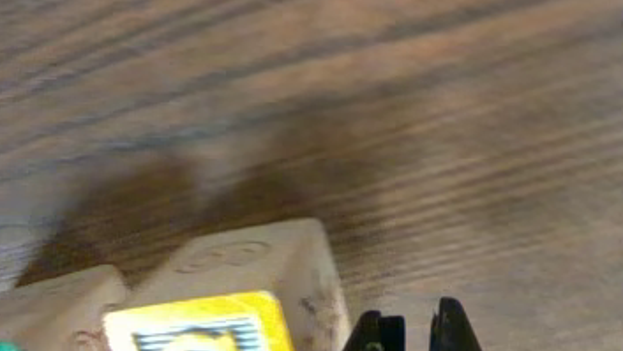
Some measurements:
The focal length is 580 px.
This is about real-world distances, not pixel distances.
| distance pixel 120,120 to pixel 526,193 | 3.3in |
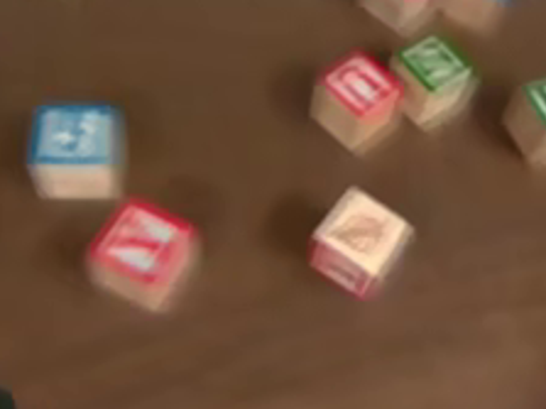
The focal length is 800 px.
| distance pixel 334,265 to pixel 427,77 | 4.2in |
